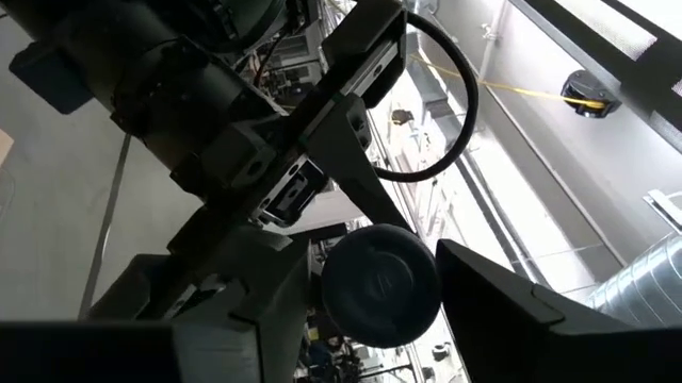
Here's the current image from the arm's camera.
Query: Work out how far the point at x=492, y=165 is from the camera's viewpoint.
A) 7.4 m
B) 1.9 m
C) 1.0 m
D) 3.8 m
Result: D)
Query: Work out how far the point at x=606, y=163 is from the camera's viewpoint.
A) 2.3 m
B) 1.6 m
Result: A)
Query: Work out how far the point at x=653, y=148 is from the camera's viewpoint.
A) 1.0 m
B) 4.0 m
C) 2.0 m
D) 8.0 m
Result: C)
